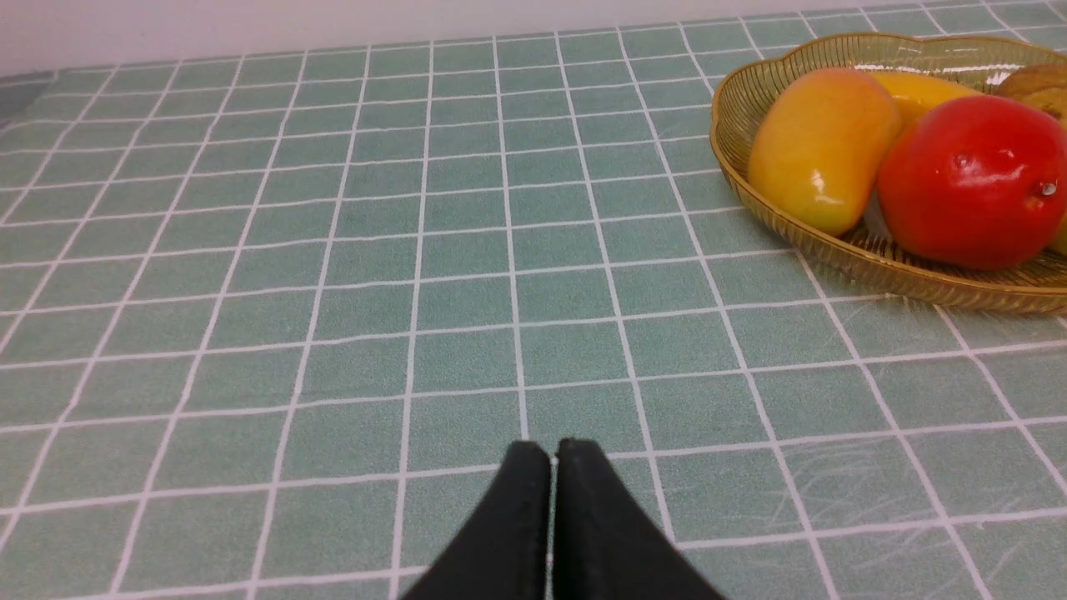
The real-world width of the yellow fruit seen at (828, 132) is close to 5.8 cm.
